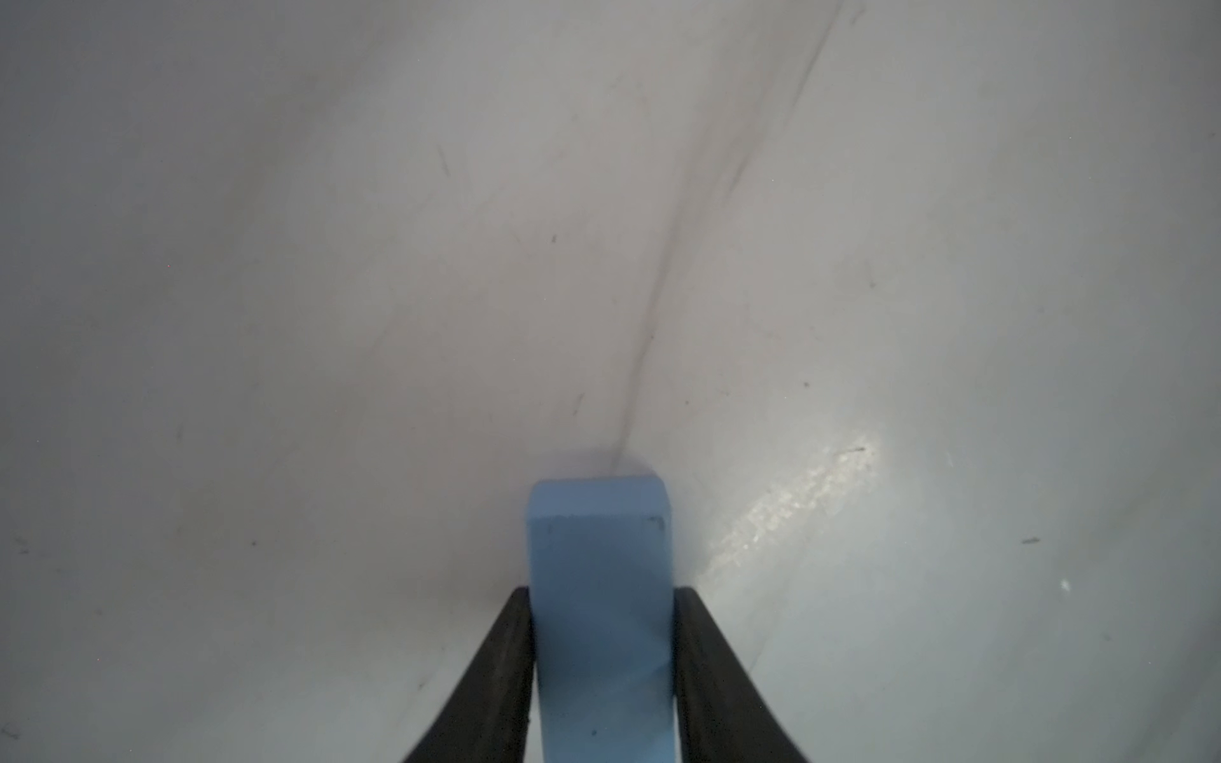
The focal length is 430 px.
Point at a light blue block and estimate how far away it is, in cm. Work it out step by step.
Pixel: (600, 522)
Edges: (534, 624), (671, 619)
Span in pixels = sqrt((671 - 534)^2 + (624 - 619)^2) = 137 px
Actual span ≈ 2.6 cm
Distance from the camera = focal length * actual span / span in pixels = 430 * 2.6 / 137 = 8.2 cm
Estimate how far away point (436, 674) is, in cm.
10.2
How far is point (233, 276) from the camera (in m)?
0.09
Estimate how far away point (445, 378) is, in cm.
8.9
